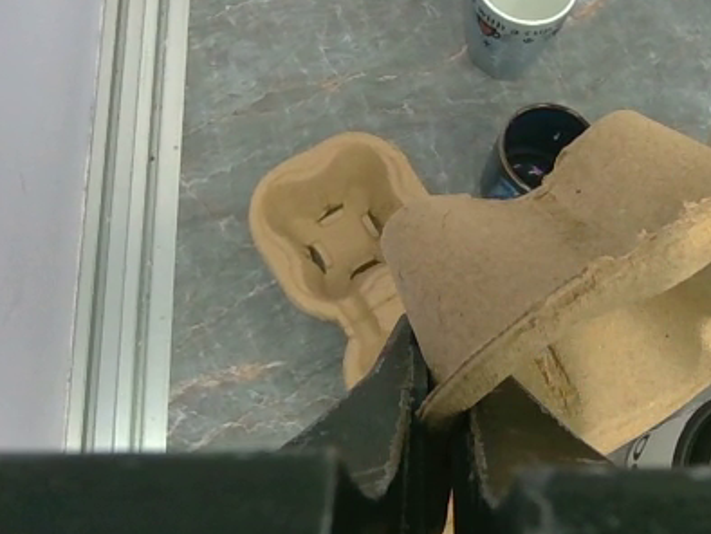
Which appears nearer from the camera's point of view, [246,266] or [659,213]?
[659,213]

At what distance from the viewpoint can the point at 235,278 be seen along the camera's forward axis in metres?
0.480

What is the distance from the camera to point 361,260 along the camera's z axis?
468mm

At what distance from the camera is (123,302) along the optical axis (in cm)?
49.0

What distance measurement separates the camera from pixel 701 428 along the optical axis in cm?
34.1

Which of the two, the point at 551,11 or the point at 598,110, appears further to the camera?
the point at 598,110

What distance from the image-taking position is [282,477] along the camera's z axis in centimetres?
3.5

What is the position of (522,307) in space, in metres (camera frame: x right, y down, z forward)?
(0.022, 0.005, 0.090)

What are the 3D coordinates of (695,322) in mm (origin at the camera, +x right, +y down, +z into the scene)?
(82, 14, 163)

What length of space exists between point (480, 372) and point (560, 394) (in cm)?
8.3

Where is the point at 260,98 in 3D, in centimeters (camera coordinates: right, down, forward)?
(-6.6, -12.1, 51.4)

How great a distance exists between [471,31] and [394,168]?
12.6cm

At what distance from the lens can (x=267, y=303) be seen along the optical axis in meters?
0.476

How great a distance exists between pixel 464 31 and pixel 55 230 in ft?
1.028

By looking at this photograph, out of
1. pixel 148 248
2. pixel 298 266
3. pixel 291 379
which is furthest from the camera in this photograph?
pixel 148 248

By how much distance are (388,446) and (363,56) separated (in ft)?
1.559

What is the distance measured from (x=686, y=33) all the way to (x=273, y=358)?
404 millimetres

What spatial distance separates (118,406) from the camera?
0.473 m

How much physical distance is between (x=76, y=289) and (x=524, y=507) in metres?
0.518

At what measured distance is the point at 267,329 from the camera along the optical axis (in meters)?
0.471

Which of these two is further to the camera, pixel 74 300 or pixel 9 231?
pixel 74 300

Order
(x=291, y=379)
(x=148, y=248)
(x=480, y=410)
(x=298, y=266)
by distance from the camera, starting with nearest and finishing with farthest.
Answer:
(x=480, y=410), (x=298, y=266), (x=291, y=379), (x=148, y=248)

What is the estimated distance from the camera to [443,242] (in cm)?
10.6
